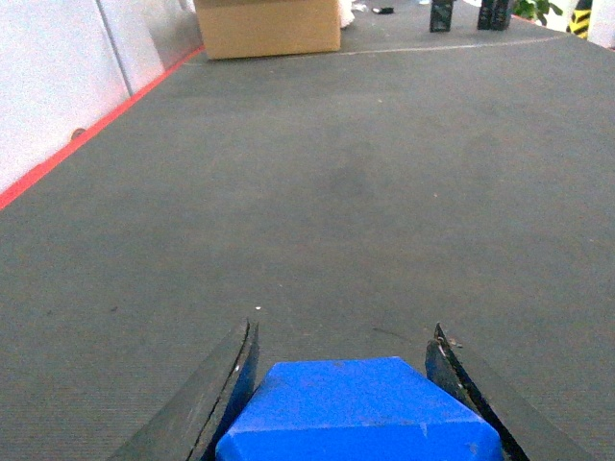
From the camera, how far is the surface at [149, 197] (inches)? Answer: 23.1 in
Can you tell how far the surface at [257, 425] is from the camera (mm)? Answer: 69 mm
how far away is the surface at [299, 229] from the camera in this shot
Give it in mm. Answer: 487 mm
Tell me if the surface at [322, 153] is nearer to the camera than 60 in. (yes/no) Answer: yes
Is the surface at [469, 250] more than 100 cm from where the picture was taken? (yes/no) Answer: no
